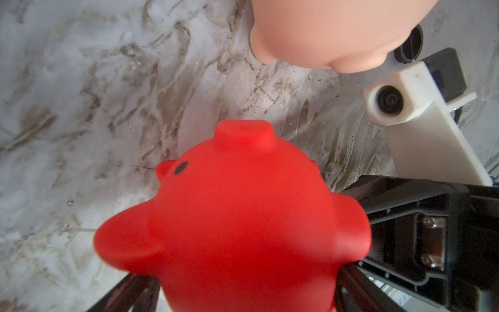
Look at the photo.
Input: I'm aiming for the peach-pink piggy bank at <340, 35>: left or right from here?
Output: right
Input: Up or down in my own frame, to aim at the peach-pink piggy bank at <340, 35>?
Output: up
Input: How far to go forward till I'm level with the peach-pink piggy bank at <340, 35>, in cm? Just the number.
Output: 3.5
